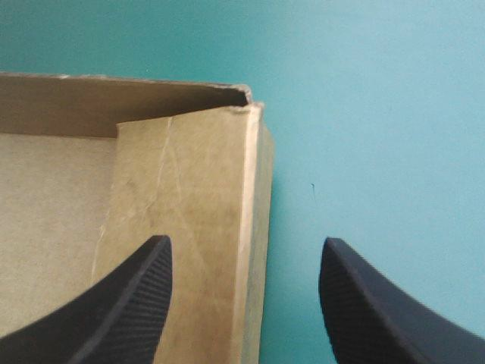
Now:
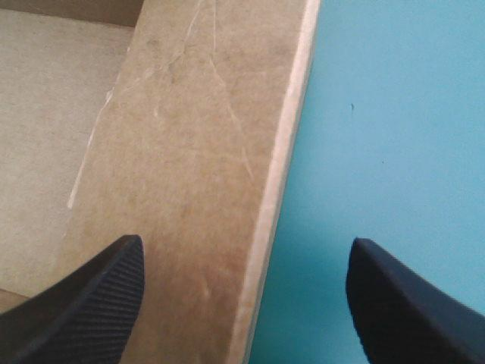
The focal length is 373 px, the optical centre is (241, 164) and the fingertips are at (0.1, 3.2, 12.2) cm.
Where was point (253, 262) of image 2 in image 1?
[238, 298]
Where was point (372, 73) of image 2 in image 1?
[324, 158]
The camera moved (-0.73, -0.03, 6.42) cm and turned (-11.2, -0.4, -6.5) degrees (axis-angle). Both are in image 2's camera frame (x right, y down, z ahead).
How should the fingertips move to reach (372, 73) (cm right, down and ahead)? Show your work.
Same point in image 1: (324, 158)
Lens distortion: small
Corrected for the turn = (324, 158) rotated by (11.2, 0.4, 6.5) degrees = (333, 94)
Parallax in x = 333 − 372 = -39 px
Pixels from centre = 333 − 241 = 92 px
Depth = (focal length × move right − pixels from centre × move ahead) ÷ parallax = (373 × (-0.73) − 92 × 6.42) ÷ (-39) = (-272.29 − 590.64) ÷ (-39) = -862.93 ÷ (-39) = 22.1 cm
Right of the camera = (x − centre x) × depth ÷ focal length = (372 − 241) × 22.1 ÷ 373 = 7.8 cm
Down from the camera = (y − centre y) × depth ÷ focal length = (73 − 164) × 22.1 ÷ 373 = -5.4 cm
From the fingertips = (right, down, depth) − fingertips = (7.8, -5.4, 22.1) − (0.1, 3.2, 12.2) = (7.7, -8.6, 9.9) cm
Between the fingers? no
